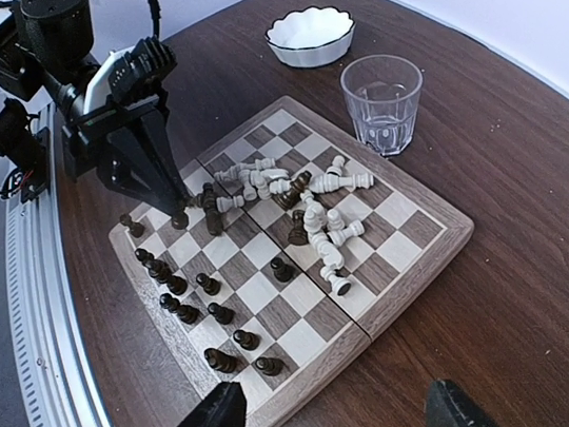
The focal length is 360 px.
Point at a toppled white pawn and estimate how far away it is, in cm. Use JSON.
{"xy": [356, 229], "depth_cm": 31.8}
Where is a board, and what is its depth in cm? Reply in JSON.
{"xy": [316, 329], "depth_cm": 28.4}
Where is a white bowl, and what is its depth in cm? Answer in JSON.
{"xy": [314, 36], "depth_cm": 55.1}
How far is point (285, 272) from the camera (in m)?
0.304
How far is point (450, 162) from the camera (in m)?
0.388
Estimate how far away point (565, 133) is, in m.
0.392
